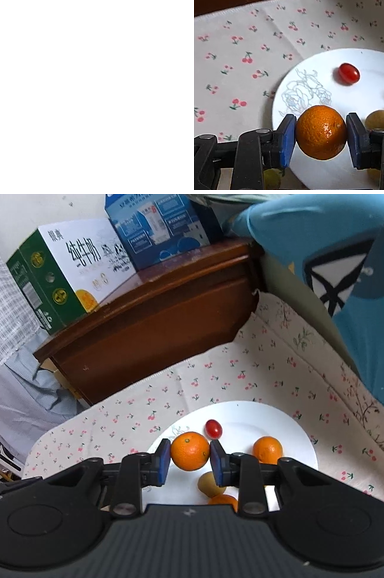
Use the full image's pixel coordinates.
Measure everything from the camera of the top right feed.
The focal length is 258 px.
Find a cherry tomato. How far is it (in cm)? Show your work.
Location: (349, 73)
Edges: (340, 65), (356, 81)
Span in the image = √((356 - 340)² + (81 - 65)²) = 23 px
True span ≈ 2.6 cm
Depth = focal length · true span / span in the image = 258 · 2.6 / 23 = 29.2 cm
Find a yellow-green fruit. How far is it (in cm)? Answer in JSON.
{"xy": [379, 120], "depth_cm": 23.1}
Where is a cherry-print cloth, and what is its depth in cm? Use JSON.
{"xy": [202, 61], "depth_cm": 27.7}
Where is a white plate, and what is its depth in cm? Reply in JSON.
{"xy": [368, 64], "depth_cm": 31.3}
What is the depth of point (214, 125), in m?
0.225
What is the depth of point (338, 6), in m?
0.414
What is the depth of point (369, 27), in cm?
38.7
